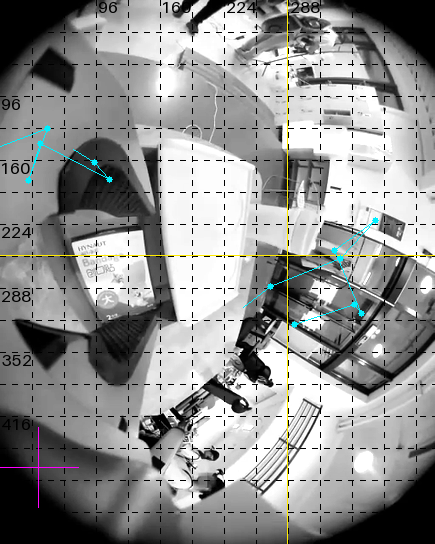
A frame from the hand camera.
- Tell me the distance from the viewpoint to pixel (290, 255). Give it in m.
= 2.54
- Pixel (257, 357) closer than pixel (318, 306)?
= Yes.
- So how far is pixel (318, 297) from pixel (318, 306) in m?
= 0.21
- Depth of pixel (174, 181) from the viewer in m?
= 0.11
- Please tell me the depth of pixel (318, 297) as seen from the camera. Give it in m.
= 2.29
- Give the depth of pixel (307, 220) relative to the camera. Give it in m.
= 0.18
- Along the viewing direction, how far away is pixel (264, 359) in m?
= 3.47
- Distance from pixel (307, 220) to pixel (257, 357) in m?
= 2.16
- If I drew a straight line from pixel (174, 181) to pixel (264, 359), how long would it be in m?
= 4.76
